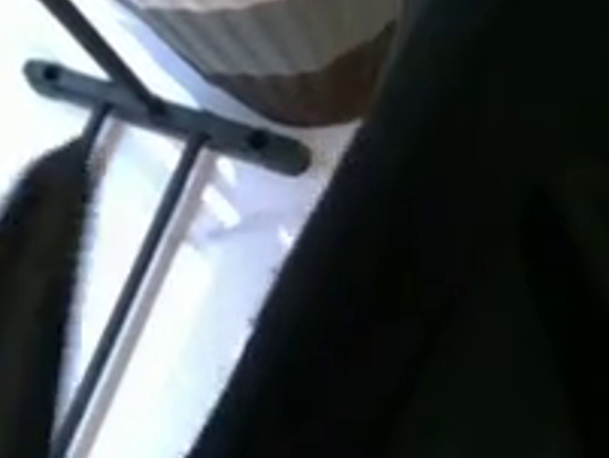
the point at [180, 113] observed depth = 4.0 ft
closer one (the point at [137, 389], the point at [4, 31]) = The point at [137, 389]
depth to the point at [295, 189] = 3.9 ft
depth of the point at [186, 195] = 4.0 ft
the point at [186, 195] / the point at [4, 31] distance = 1.3 ft
